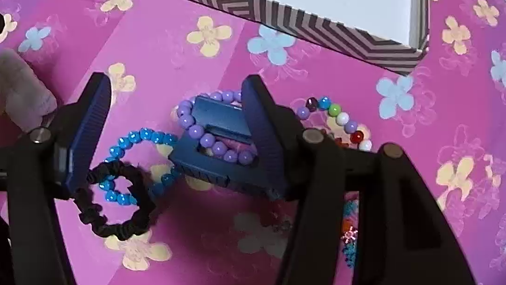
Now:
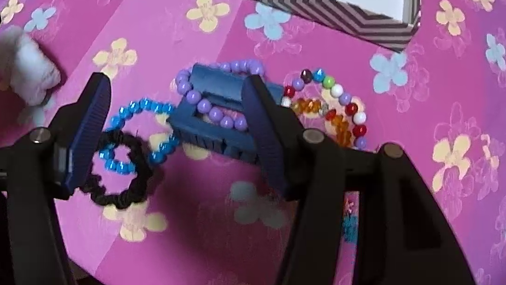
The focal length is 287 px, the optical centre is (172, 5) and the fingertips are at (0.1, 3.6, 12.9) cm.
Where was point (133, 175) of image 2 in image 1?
[134, 207]
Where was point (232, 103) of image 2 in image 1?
[236, 135]
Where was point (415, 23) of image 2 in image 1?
[423, 48]
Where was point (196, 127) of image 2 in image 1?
[199, 165]
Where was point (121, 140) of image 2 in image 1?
[122, 172]
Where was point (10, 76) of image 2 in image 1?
[5, 100]
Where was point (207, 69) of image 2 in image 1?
[210, 101]
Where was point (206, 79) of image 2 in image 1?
[209, 112]
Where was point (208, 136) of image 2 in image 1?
[212, 172]
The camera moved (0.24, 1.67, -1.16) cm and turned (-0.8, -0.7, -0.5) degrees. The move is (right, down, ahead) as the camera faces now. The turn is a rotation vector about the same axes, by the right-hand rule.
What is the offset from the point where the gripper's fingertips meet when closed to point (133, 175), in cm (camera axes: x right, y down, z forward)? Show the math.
In image 1: (134, 207)
Lens distortion: too large to triangulate
Depth by eye: about 17.8 cm
Right of the camera: about -2.8 cm
Down from the camera: about 12.1 cm
Offset = (right, down, depth) - fingertips = (-2.8, 12.1, 17.8) - (0.1, 3.6, 12.9) = (-2.9, 8.5, 4.9) cm
If I closed now, would that point be between the fingertips? no
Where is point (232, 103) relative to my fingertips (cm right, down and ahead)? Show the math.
In image 1: (236, 135)
Lens distortion: too large to triangulate
Depth by eye: about 18.0 cm
Right of the camera: about 4.0 cm
Down from the camera: about 6.5 cm
Offset = (right, down, depth) - fingertips = (4.0, 6.5, 18.0) - (0.1, 3.6, 12.9) = (3.9, 2.9, 5.1) cm
If I closed now, would that point be between the fingertips? no
